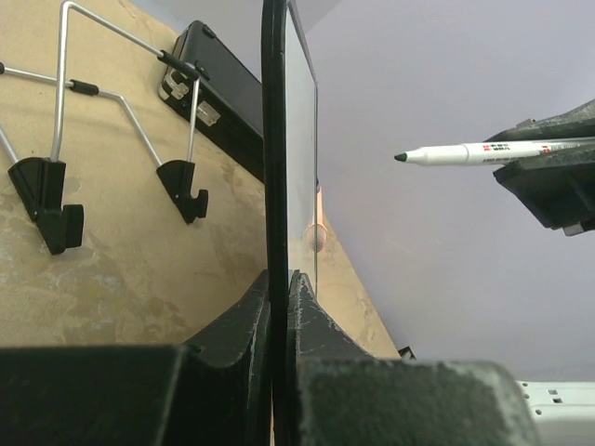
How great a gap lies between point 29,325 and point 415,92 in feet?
2.365

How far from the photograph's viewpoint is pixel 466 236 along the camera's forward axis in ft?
2.245

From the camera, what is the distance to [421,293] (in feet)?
2.367

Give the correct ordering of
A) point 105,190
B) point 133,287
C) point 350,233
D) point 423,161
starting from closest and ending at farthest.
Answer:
point 423,161, point 133,287, point 105,190, point 350,233

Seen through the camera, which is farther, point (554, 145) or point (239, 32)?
point (239, 32)

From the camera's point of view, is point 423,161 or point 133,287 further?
point 133,287

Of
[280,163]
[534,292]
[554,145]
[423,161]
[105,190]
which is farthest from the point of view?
[534,292]

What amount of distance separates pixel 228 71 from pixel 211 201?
0.246 m

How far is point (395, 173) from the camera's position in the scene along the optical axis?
745 mm

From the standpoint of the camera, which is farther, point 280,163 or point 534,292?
point 534,292

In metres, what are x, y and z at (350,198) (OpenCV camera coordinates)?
(0.101, -0.060, 0.788)

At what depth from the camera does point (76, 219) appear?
0.255 m

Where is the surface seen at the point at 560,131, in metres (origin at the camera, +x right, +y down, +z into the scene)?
(0.124, -0.046, 0.173)

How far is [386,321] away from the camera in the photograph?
75.2cm

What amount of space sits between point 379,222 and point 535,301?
12.31 inches

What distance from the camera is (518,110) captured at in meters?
0.645

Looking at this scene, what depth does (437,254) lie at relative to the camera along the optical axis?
27.86 inches

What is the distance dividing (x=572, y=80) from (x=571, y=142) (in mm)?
581

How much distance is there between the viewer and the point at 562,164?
16.5 centimetres

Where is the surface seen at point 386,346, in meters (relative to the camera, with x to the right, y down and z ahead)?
(0.152, 0.222, 0.666)

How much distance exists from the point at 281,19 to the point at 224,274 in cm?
33.7

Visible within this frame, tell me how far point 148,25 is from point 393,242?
1.922 feet

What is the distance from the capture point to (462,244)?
68.8 centimetres
